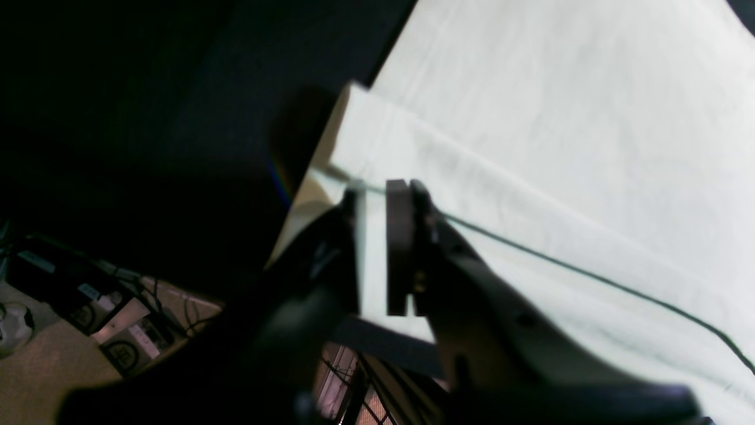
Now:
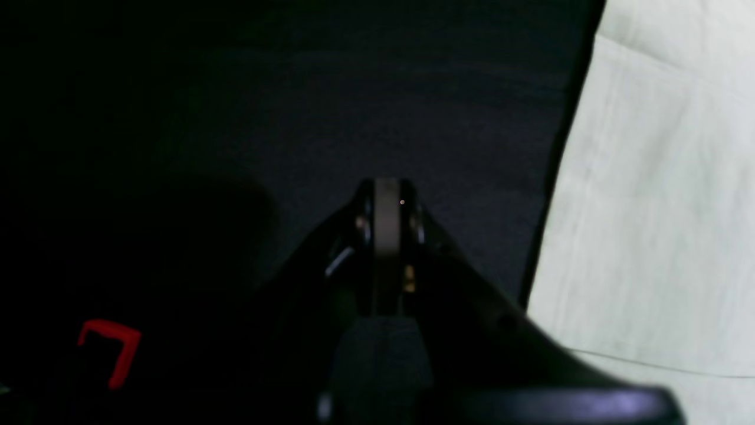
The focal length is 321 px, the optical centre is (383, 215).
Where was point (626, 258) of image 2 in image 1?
[489, 65]
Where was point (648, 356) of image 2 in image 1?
[489, 157]
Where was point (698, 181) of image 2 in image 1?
[558, 31]
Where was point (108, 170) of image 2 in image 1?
out of view
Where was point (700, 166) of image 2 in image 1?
[562, 20]
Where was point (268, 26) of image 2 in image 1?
out of view
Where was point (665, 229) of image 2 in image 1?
[526, 56]
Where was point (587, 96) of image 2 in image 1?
out of view
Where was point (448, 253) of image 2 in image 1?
on the gripper
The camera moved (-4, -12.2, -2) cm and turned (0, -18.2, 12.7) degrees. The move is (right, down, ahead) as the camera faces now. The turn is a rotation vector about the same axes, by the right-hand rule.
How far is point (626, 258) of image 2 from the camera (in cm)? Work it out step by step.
Same point in image 1: (489, 65)
Lens distortion: small
With the camera's turn undone = (489, 65) rotated by (0, 18.2, -12.7) degrees = (574, 6)
Disparity in y = 6 − 258 = -252 px
Pixels from centre = 6 − 215 = -209 px
Depth = (focal length × move down − pixels from centre × move ahead) ÷ disparity = (321 × (-12.2) − (-209) × (-2)) ÷ (-252) = (-3916.2 − 418) ÷ (-252) = -4334.2 ÷ (-252) = 17.2 cm
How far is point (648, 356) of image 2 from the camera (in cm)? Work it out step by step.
Same point in image 1: (489, 157)
Lens distortion: small
With the camera's turn undone = (489, 157) rotated by (0, 18.2, -12.7) degrees = (600, 109)
Disparity in y = 109 − 356 = -247 px
Pixels from centre = 109 − 215 = -106 px
Depth = (focal length × move down − pixels from centre × move ahead) ÷ disparity = (321 × (-12.2) − (-106) × (-2)) ÷ (-247) = (-3916.2 − 212) ÷ (-247) = -4128.2 ÷ (-247) = 16.7 cm
